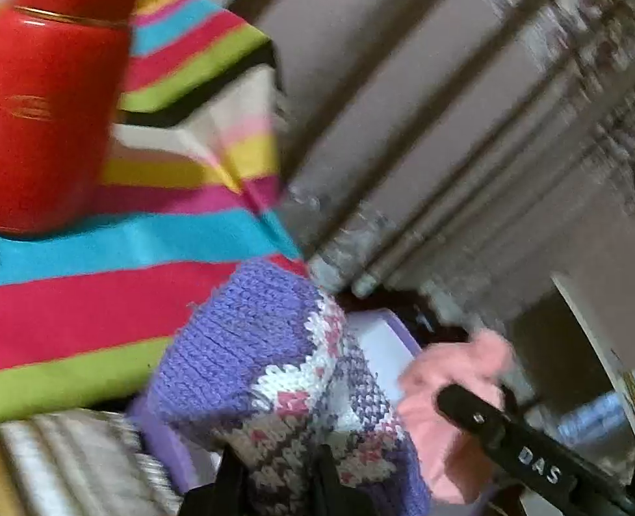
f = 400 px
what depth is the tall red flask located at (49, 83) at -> about 18.7 cm
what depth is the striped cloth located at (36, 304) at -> about 22.4 cm
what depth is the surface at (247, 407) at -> about 9.4 cm
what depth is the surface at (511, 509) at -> about 131.1 cm
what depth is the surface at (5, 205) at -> about 21.9 cm
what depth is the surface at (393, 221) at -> about 113.3 cm
